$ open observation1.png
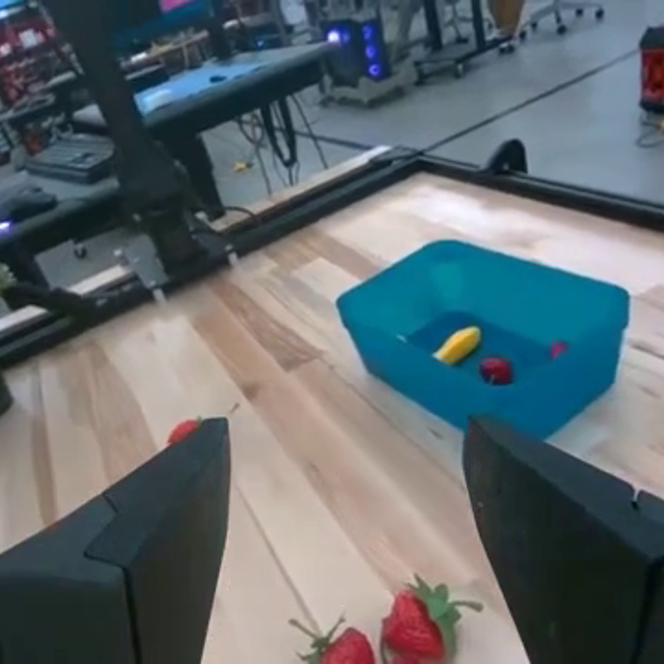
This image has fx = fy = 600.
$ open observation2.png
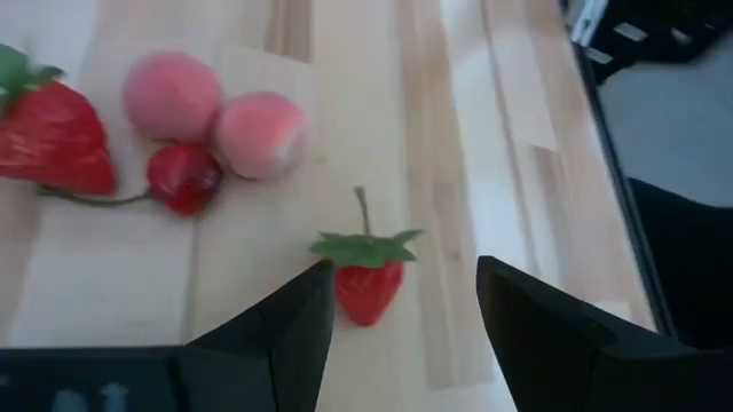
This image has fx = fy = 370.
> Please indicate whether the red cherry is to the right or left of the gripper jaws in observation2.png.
left
